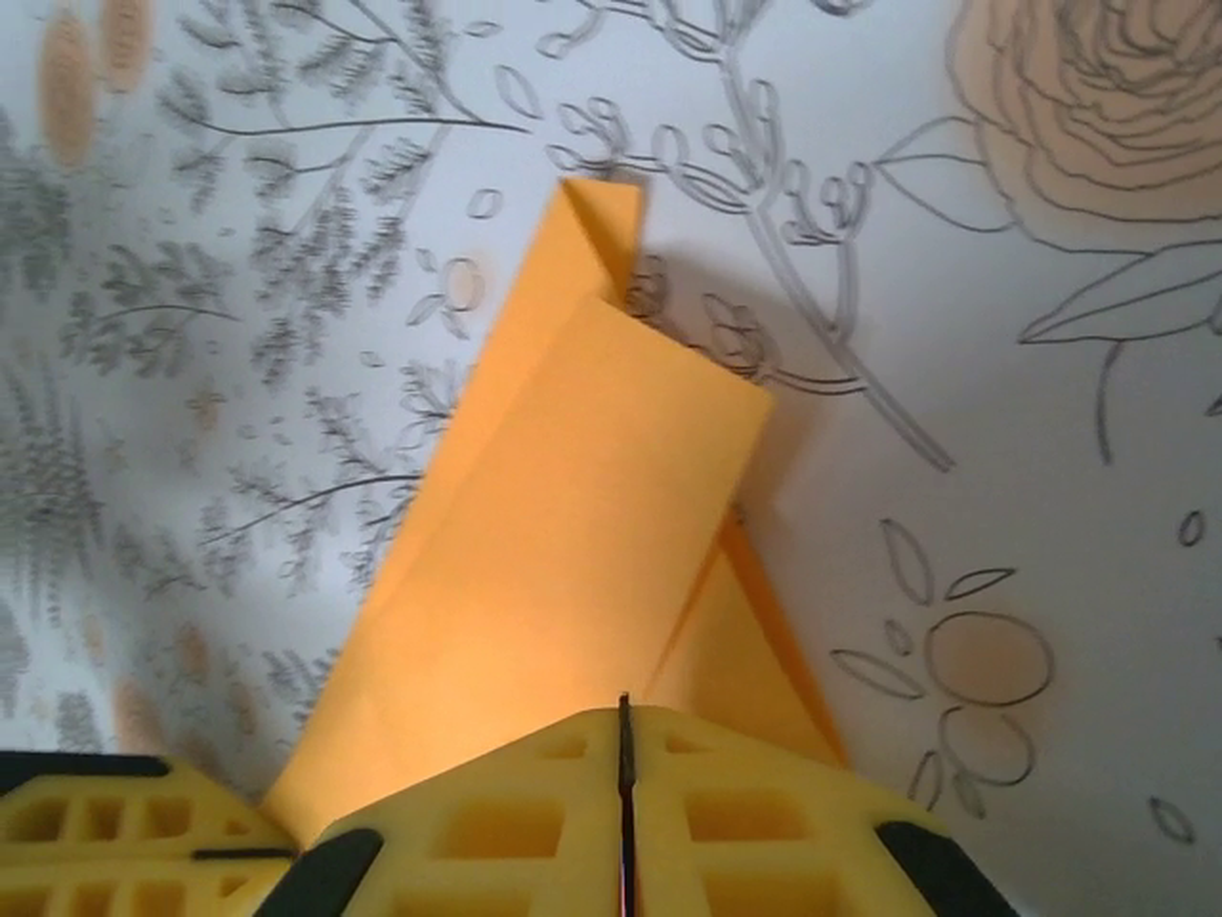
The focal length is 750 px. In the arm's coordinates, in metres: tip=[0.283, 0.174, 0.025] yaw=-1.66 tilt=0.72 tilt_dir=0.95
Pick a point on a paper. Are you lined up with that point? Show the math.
Paper: pixel (554, 535)
Going straight down, the gripper lands at: (666, 715)
Offset right in the image ≈ -0.019 m
Offset up in the image ≈ 0.022 m
Image right, in the arm's axes = (cos(yaw), sin(yaw)) = (cos(-1.66), sin(-1.66)) = (-0.089, -0.996)
Image up, in the arm's axes = (-sin(yaw), cos(yaw)) = (0.996, -0.089)
Move = offset right × image right + offset up × image up = -0.019 × (-0.089, -0.996) + 0.022 × (0.996, -0.089) = (0.024, 0.017) m
New position = tip + move = (0.283, 0.174) + (0.024, 0.017) = (0.307, 0.191) m
Distance to move = √(0.024² + 0.017²) = 0.029 m
Lined up (within 0.02 m)? 0.029 ≥ 0.02, so no
